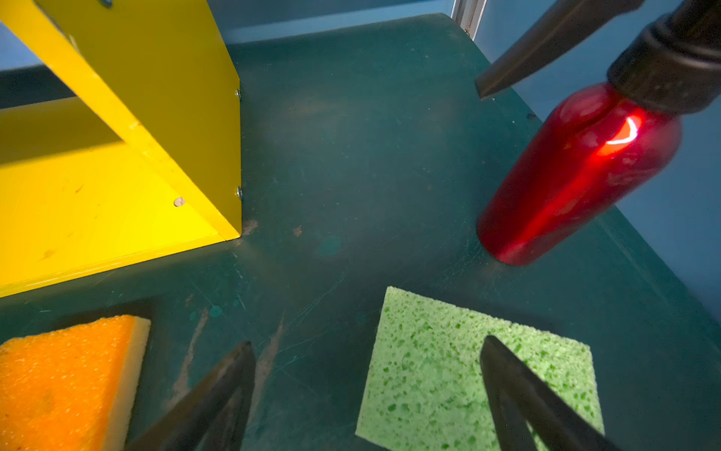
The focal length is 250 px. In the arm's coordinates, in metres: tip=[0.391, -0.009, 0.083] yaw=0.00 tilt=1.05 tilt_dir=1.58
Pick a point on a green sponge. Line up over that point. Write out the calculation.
Green sponge: at (424, 407)
Where the gripper would land: (361, 364)
Error right in the picture ~ 0.032 m
Error up in the picture ~ -0.019 m
Picture right, in the arm's axes = (cos(yaw), sin(yaw)) = (cos(0.00), sin(0.00)) = (1.000, 0.000)
Picture up, in the arm's axes = (-sin(yaw), cos(yaw)) = (0.000, 1.000)
Move = error right * picture right + error up * picture up = 0.032 * (1.000, 0.000) + (-0.019) * (0.000, 1.000) = (0.032, -0.019) m
New position = tip + move = (0.391, -0.009) + (0.032, -0.019) = (0.423, -0.028) m
Length of the move = sqrt(0.032**2 + (-0.019)**2) = 0.037 m
Lined up to begin with (within 0.02 m)? 0.037 >= 0.02, so no
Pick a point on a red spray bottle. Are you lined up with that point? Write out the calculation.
Red spray bottle: at (607, 139)
Where the gripper would land: (361, 364)
Error right in the picture ~ 0.104 m
Error up in the picture ~ 0.069 m
Picture right, in the arm's axes = (cos(yaw), sin(yaw)) = (cos(0.00), sin(0.00)) = (1.000, 0.000)
Picture up, in the arm's axes = (-sin(yaw), cos(yaw)) = (0.000, 1.000)
Move = error right * picture right + error up * picture up = 0.104 * (1.000, 0.000) + 0.069 * (0.000, 1.000) = (0.104, 0.069) m
New position = tip + move = (0.391, -0.009) + (0.104, 0.069) = (0.495, 0.060) m
Length of the move = sqrt(0.104**2 + 0.069**2) = 0.125 m
Lined up (within 0.02 m)? 0.125 >= 0.02, so no
